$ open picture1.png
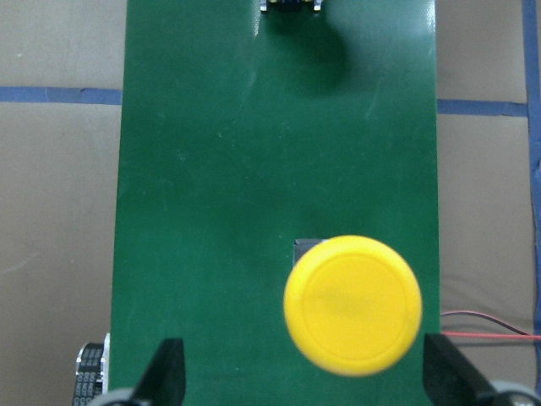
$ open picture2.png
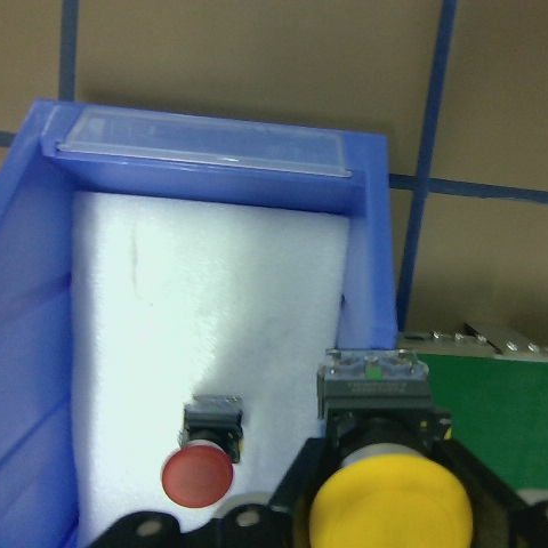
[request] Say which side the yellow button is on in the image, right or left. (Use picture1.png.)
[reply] Right
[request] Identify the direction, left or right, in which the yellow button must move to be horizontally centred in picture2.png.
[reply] Left
